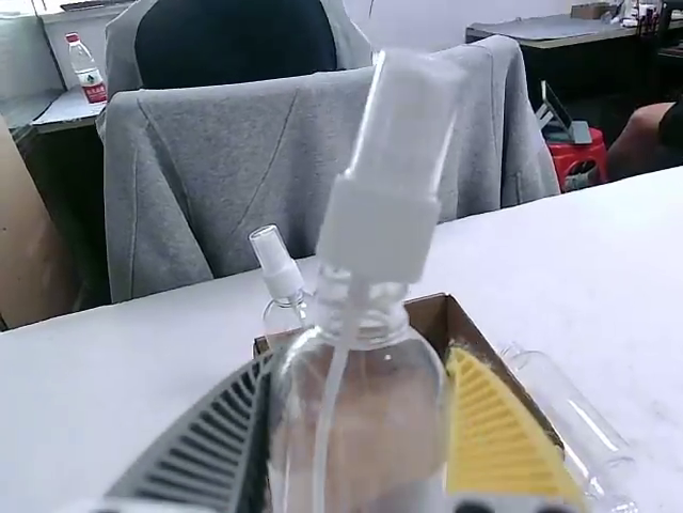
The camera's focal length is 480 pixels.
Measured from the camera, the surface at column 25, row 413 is 0.415 m away.
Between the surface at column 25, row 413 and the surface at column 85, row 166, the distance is 1.443 m.
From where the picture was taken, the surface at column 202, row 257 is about 0.611 m away.
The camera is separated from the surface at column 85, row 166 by 1.648 m.
